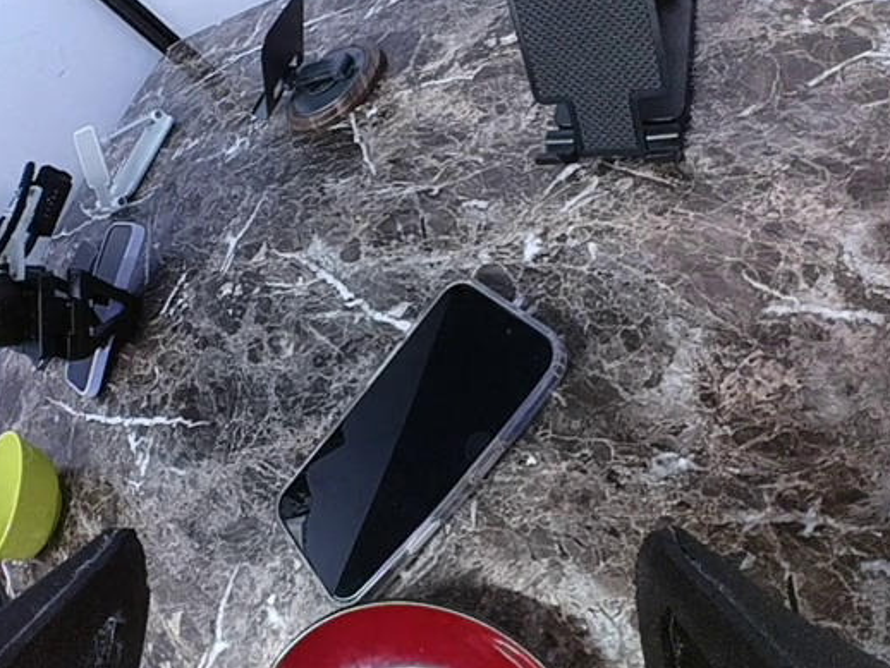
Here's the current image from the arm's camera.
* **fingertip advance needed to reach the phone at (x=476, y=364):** 14.3 cm
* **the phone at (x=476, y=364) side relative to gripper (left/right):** Right
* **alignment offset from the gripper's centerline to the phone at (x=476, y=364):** 3.6 cm right; 5.4 cm down
